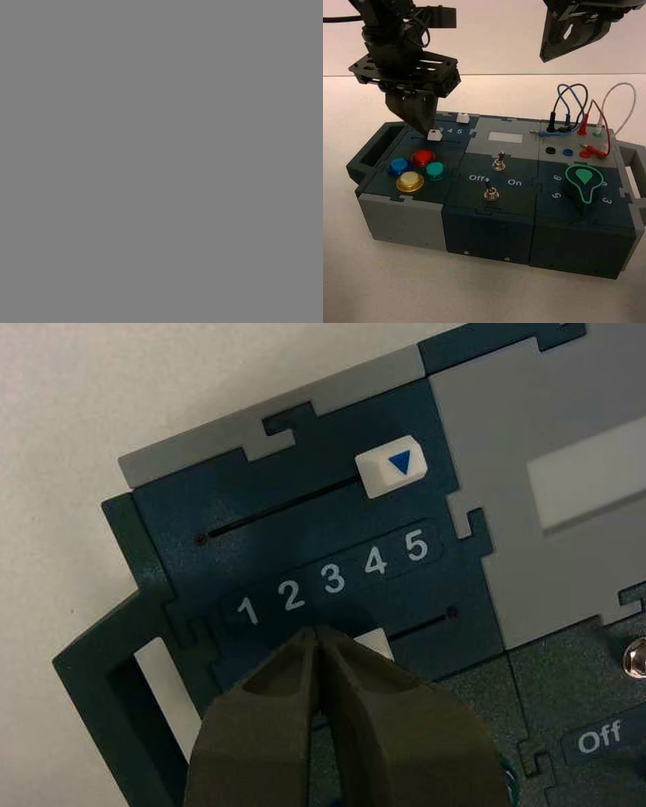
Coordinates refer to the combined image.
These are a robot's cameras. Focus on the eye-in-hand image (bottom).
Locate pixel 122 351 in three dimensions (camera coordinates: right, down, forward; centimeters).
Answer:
(-9.4, -10.1, 19.6)

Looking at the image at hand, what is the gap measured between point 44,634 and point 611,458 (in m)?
0.260

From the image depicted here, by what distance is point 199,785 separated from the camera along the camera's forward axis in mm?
66

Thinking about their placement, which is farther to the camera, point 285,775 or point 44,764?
point 44,764

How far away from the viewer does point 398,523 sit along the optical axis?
0.144 m

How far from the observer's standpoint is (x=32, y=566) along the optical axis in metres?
0.208

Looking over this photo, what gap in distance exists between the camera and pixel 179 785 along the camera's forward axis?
0.156 meters

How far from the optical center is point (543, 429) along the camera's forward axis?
0.147 m

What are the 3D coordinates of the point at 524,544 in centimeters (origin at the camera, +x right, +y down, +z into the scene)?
(6.8, -0.7, 15.4)

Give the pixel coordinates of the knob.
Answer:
(375, 644)

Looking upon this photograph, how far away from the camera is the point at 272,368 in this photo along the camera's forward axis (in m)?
0.208

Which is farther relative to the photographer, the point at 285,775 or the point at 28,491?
the point at 28,491

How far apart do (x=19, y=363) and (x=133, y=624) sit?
0.149 m

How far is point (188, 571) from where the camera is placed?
136 millimetres

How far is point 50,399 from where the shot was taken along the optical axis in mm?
195

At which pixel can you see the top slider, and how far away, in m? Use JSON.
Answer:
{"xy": [393, 467], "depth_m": 0.125}

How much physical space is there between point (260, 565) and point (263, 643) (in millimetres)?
26

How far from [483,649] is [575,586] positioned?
39 mm
